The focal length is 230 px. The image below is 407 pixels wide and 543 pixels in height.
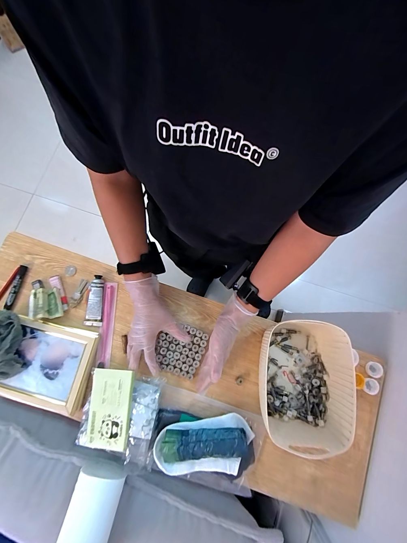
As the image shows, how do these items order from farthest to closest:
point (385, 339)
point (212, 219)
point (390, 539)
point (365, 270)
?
point (365, 270) → point (385, 339) → point (390, 539) → point (212, 219)

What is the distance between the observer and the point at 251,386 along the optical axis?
48.8 centimetres

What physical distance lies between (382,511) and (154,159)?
69.8 cm

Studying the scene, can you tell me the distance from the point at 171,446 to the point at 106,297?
1.035ft

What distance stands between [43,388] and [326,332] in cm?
58.2

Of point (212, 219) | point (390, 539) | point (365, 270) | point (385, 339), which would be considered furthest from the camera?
point (365, 270)

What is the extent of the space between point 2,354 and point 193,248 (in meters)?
0.414

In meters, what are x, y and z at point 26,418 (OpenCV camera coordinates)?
(-0.382, 0.317, 0.502)

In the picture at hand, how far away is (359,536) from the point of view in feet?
1.457

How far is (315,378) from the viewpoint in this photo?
0.480 meters

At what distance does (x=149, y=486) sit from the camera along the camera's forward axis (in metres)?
0.470

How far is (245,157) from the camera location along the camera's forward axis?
8.97 inches

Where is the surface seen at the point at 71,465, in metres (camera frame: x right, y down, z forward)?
(-0.259, 0.382, 0.460)

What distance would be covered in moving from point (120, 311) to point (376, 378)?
562 mm

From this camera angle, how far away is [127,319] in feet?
1.677

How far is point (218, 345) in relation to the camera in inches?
16.43

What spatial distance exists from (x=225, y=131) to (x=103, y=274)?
0.425 meters

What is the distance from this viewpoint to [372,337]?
588 millimetres

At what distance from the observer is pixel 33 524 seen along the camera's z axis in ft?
1.379

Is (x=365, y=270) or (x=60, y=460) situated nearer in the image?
(x=60, y=460)

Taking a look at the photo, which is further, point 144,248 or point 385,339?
point 385,339

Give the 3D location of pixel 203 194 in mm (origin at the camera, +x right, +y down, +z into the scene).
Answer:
(0, -98, 297)

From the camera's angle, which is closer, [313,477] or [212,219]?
[212,219]
